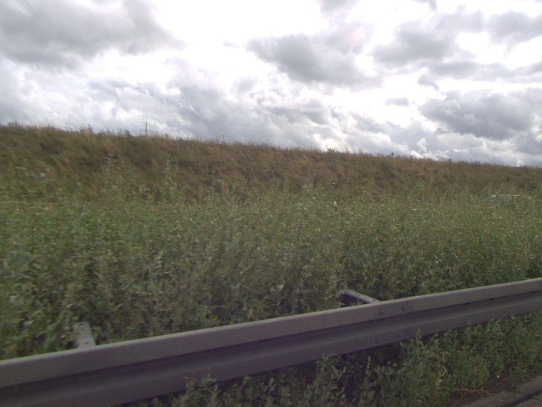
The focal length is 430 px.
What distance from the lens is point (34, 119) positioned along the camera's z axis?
79.5ft

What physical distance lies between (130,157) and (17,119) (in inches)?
260

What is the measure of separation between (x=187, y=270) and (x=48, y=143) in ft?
77.6

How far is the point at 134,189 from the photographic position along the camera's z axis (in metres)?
22.6

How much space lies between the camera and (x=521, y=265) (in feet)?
13.4

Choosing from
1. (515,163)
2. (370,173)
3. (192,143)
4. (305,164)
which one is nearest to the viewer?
(192,143)

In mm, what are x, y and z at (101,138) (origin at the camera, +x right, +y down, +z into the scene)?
(-10173, -3755, 25181)

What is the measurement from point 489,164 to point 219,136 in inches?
1307

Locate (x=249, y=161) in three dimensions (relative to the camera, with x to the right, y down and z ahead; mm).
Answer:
(-1470, -2743, 29088)

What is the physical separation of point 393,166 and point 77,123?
26.1 meters

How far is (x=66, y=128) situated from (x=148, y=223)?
967 inches

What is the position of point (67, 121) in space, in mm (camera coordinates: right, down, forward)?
(-11924, -4643, 24498)

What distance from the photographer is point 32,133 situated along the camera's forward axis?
76.2ft

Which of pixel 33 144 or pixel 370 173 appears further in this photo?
pixel 370 173

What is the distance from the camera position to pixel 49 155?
22.0 meters

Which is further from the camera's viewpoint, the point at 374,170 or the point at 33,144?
the point at 374,170

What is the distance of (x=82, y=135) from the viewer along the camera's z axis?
24.7m

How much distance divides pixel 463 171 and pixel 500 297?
4284 cm

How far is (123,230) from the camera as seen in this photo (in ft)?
9.80

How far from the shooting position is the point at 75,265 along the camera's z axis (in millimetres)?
2388

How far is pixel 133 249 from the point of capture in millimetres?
2766

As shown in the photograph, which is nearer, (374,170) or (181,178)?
(181,178)

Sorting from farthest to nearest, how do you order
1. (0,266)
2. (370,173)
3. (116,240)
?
(370,173), (116,240), (0,266)
